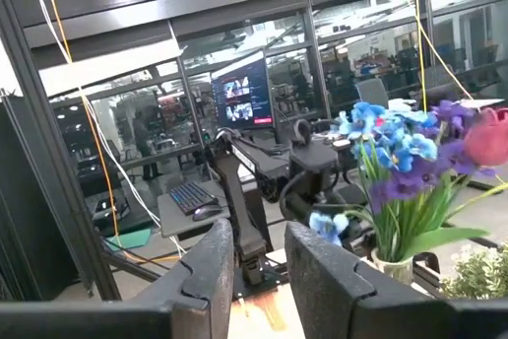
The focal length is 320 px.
Which direction, left or right, do you sweep the vase near (399,267) to get it closer to the gripper, as the camera sees it?
A: left
B: right
-> A
Imagine arms parked at each side of the frame. Which arm, right or left, would need to stretch more to reach the vase near (399,267)?
A: left
B: right
-> A
I want to add a text label beside the long leaf near (442,236) on its side away from the gripper. Should it go to the left or right of the long leaf near (442,236)?
A: right
B: left
-> A
Would the long leaf near (442,236) mostly fit inside a crop of the image's right half?
A: yes
B: no
-> A
